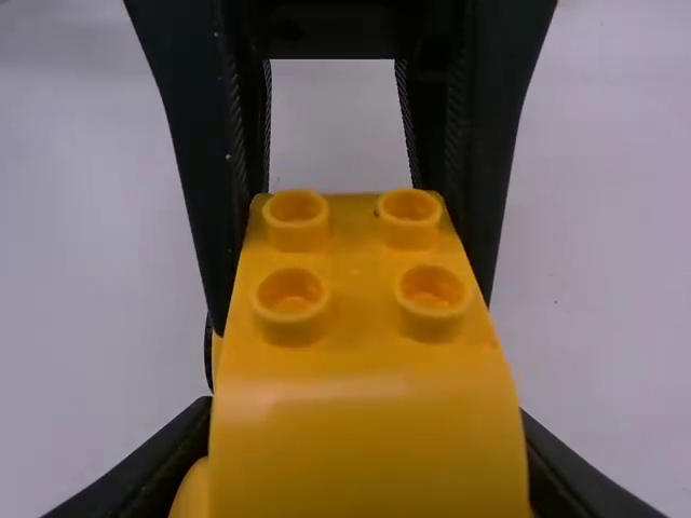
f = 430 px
Depth of the spot at column 77, row 417 from the viewer?
a) 0.11 metres
b) 0.19 metres
a
Tell me the distance between the camera and the studs near column 407, row 289.
a) 0.20 metres
b) 0.14 metres
c) 0.09 metres
d) 0.06 metres
d
Give the depth of the spot at column 606, row 313 relative to the camera.
a) 0.13 metres
b) 0.08 metres
a
Could you check which is nearer to the camera, the spot at column 323, row 236 or the spot at column 532, row 226?
a) the spot at column 323, row 236
b) the spot at column 532, row 226
a
What is the direct line distance between the spot at column 293, row 225 and the studs near column 407, row 289, in meters? A rough figure will do.
0.02 metres
